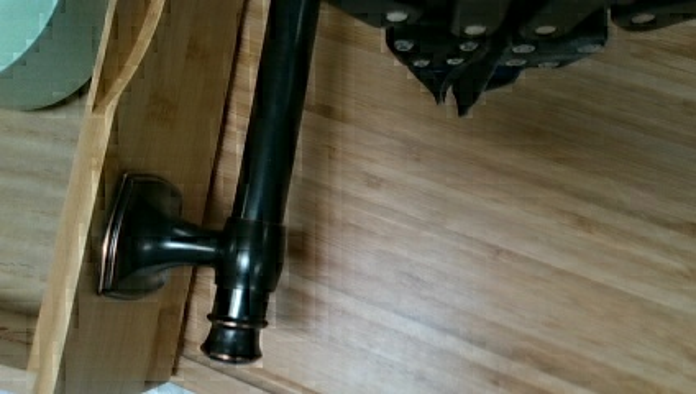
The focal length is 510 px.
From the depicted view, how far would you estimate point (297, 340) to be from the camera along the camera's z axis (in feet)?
0.89

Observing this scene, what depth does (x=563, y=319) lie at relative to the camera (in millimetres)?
253

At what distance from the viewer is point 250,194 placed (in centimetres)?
20.9

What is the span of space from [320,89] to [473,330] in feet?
0.51

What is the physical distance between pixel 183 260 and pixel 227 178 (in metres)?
0.09

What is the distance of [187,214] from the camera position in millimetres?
257

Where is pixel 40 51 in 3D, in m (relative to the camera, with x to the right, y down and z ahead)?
(-0.147, -0.065, 0.236)

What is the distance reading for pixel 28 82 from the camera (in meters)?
0.25

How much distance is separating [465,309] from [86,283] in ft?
0.57

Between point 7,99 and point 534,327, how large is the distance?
0.29 meters

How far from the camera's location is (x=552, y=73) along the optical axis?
0.888 feet

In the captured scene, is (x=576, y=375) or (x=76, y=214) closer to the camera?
(x=76, y=214)

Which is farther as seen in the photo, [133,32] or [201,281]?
[201,281]

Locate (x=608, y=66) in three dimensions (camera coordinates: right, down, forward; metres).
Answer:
(0.132, -0.066, 0.267)

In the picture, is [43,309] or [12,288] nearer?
[43,309]

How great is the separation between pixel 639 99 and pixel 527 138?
5.9 centimetres

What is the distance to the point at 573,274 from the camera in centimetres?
25.5

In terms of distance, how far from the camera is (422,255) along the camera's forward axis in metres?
0.27

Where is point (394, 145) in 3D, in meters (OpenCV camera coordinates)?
(0.021, -0.025, 0.277)

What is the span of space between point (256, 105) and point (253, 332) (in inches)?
3.70

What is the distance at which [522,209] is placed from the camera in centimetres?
26.3
